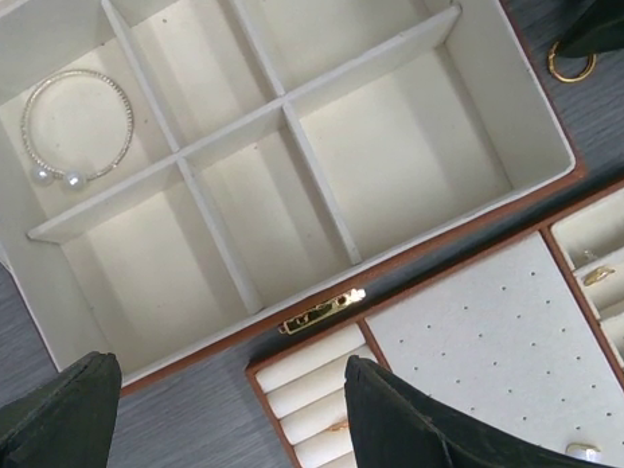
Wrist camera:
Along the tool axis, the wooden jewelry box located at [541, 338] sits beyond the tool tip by 0.06 metres.
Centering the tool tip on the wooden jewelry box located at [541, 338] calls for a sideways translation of 0.14 metres to the right.
